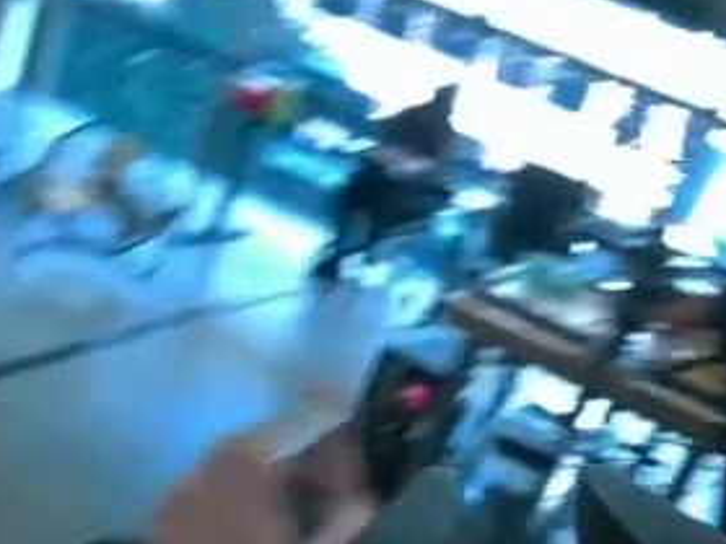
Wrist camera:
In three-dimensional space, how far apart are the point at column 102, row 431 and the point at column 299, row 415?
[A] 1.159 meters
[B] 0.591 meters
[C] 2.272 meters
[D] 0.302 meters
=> C
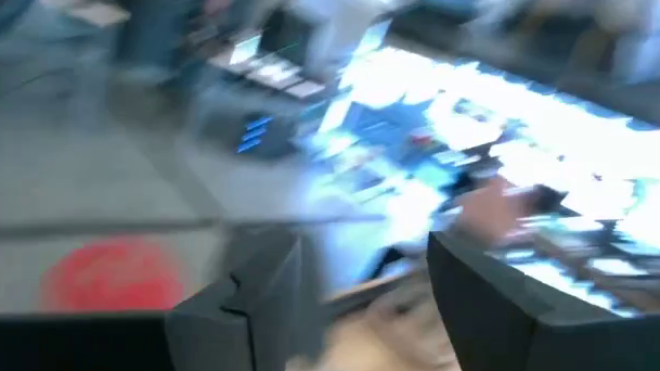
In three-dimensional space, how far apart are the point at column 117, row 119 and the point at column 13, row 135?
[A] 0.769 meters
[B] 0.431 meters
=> A
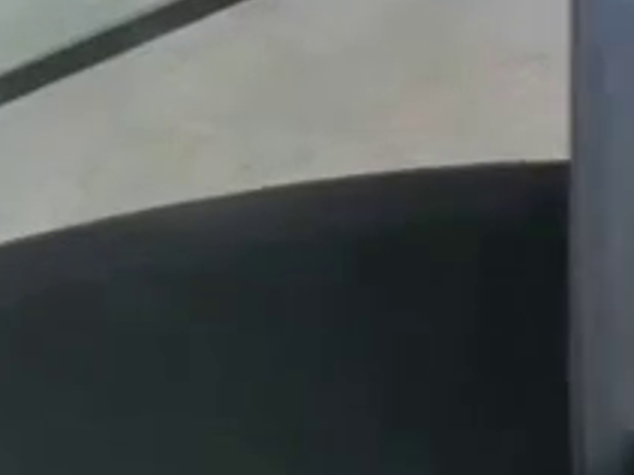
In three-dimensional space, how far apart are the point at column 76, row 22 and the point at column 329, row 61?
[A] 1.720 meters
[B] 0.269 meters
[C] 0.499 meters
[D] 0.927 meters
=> C
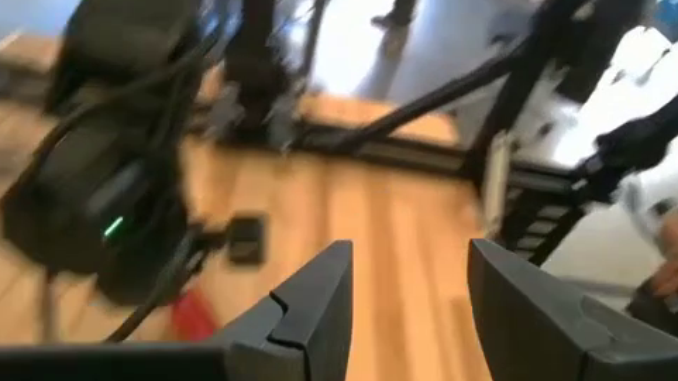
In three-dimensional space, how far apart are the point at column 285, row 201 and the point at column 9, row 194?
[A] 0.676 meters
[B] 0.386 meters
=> B
